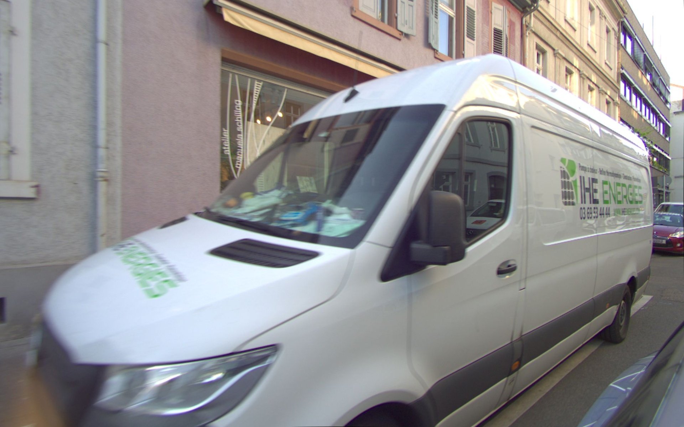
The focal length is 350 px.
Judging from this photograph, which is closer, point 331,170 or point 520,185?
point 331,170

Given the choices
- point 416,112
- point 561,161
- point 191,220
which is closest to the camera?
point 416,112

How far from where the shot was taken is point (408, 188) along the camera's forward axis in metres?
1.58

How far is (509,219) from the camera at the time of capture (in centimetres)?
213

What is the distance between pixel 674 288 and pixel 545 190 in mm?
6939

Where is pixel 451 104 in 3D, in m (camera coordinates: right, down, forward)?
(0.60, -0.53, 1.85)

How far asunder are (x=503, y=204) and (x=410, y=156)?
2.63 ft

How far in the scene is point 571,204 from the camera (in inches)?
109

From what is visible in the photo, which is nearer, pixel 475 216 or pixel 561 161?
pixel 475 216

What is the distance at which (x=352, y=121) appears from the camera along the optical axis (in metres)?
2.07

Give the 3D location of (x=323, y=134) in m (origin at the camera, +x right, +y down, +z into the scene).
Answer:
(-0.08, -0.44, 2.14)

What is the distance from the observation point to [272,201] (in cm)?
189

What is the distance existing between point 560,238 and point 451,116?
1.51m

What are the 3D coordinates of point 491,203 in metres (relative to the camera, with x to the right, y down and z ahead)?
(0.88, -0.04, 2.02)

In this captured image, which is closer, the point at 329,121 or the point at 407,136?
the point at 407,136

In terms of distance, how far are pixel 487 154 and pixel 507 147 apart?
0.45ft

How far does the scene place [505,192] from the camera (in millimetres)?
2145

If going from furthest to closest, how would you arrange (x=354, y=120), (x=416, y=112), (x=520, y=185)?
(x=520, y=185) → (x=354, y=120) → (x=416, y=112)

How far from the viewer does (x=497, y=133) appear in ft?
7.16

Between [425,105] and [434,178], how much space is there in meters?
0.42

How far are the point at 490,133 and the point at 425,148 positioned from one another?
2.84 ft

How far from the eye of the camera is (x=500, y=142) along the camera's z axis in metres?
2.12

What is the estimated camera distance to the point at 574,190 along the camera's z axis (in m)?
2.74
